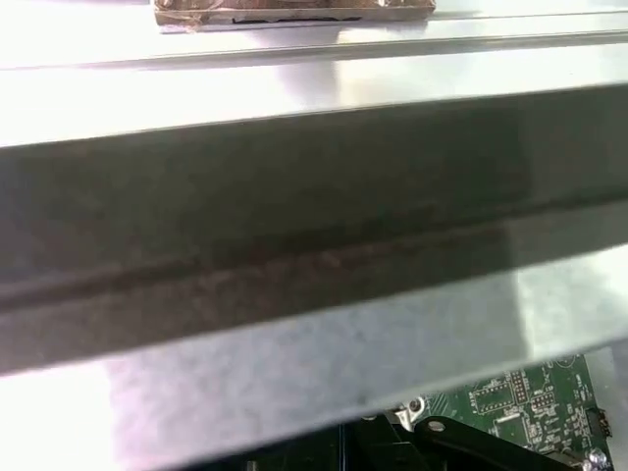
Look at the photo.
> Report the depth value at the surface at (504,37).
23.5 cm.
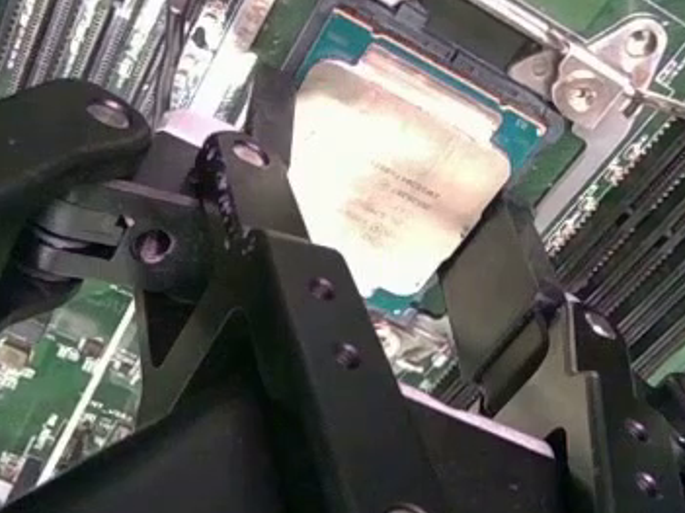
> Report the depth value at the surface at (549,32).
13.3 cm.
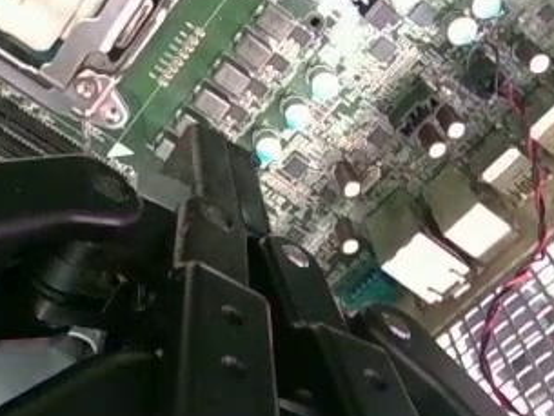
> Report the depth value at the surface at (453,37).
21.6 cm.
